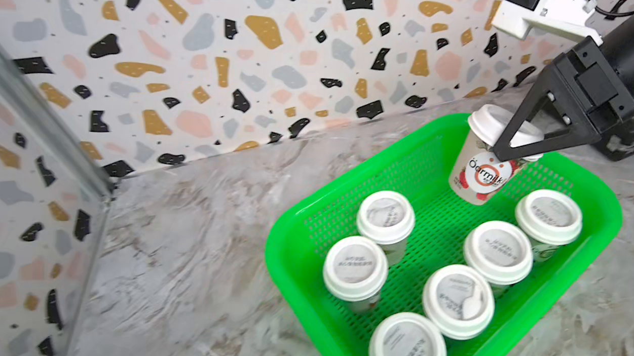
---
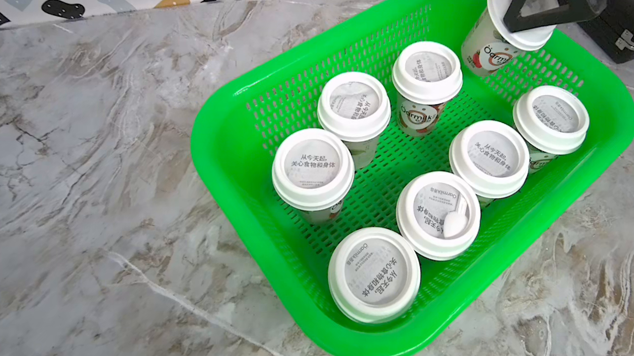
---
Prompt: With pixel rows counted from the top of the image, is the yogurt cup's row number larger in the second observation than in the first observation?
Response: No

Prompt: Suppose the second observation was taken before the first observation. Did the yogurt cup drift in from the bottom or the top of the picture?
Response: The top

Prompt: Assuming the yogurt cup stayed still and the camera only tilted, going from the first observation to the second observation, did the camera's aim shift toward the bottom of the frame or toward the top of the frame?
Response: Toward the bottom of the frame

